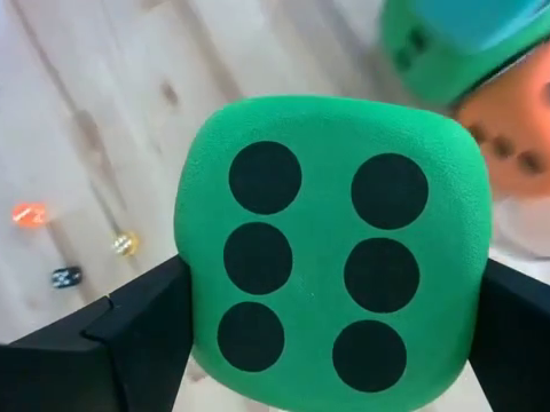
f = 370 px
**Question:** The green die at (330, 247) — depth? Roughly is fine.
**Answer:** 8 centimetres.

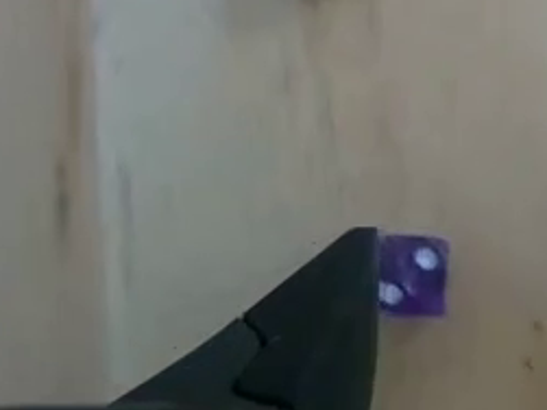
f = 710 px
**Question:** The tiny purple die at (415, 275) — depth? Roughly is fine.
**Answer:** 12 centimetres.

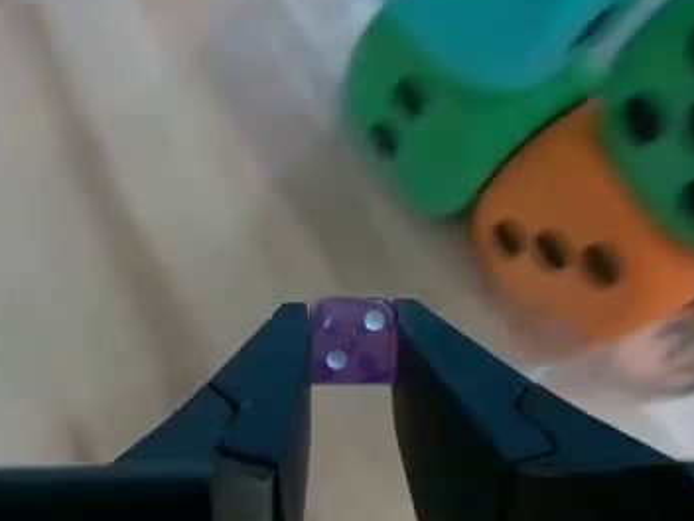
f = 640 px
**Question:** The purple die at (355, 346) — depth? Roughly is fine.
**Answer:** 10 centimetres.

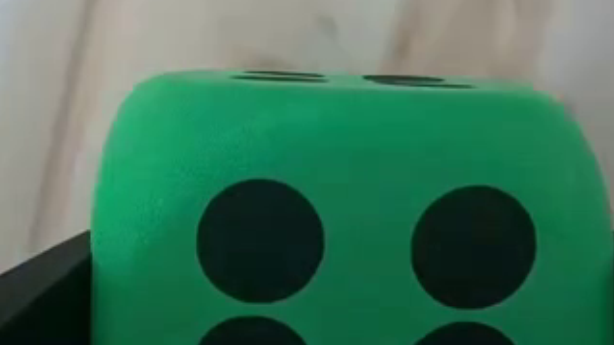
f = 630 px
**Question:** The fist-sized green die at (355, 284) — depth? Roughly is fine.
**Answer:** 8 centimetres.

